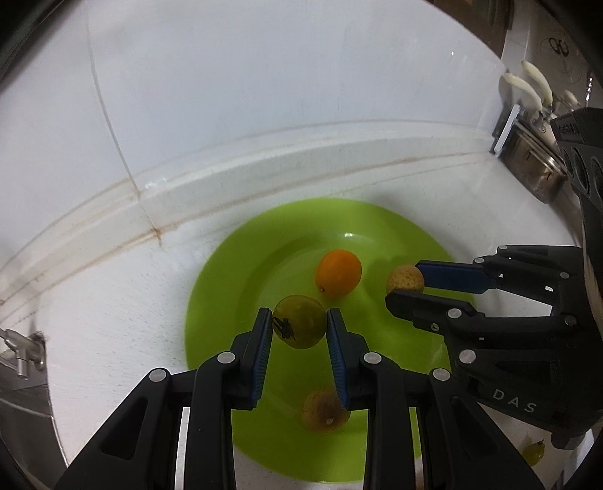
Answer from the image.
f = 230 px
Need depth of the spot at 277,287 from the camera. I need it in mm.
approximately 164 millimeters

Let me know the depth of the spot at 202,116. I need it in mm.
approximately 151 millimeters

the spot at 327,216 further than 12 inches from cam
nope

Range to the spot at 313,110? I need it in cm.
approximately 19 centimeters

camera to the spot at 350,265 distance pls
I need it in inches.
approximately 6 inches

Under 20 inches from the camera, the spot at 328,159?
yep

